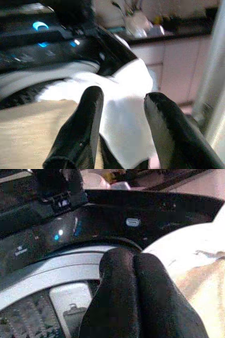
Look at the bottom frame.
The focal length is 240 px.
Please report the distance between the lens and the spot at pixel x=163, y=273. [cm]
7.7

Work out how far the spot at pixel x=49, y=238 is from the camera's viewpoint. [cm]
54.5

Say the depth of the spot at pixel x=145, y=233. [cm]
48.5

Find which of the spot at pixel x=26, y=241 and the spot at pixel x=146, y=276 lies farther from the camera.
spot at pixel x=26, y=241

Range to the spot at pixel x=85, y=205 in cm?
58.2

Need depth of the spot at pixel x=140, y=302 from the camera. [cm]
6.8

